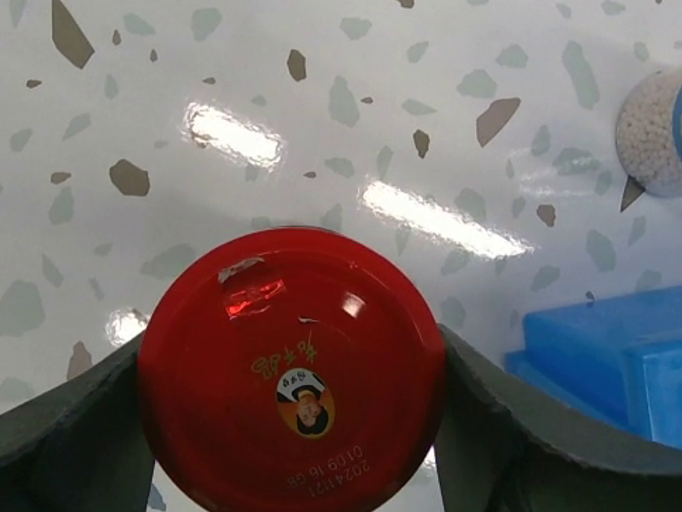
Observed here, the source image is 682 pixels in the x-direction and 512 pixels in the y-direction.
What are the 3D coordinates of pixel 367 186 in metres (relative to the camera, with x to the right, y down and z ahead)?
(0.012, -0.031, 0.248)

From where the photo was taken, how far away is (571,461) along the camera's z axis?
0.062 metres

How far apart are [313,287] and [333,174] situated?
138mm

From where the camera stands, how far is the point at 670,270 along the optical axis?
0.862ft

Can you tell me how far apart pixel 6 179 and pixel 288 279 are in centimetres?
18.5

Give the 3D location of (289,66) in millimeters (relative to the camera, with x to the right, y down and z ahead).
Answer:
(-23, -84, 241)

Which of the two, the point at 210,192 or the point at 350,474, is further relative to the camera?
the point at 210,192

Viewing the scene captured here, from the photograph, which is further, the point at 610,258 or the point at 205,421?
the point at 610,258

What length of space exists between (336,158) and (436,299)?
0.259ft

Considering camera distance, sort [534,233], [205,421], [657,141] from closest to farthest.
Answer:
[205,421]
[657,141]
[534,233]

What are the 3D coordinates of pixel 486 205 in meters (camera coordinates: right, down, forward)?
(0.067, -0.023, 0.253)

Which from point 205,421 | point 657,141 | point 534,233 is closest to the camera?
point 205,421

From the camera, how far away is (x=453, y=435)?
0.111 metres

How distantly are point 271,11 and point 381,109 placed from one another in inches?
2.55

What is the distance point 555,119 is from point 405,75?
73 mm

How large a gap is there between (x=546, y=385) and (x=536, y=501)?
156 mm

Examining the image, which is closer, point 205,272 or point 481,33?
point 205,272

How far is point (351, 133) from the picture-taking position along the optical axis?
0.806 feet

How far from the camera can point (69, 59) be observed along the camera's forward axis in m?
0.233

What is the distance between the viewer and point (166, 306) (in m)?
0.114

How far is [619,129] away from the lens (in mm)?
252

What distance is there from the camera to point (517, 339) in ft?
0.850

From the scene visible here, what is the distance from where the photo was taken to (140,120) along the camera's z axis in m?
0.238
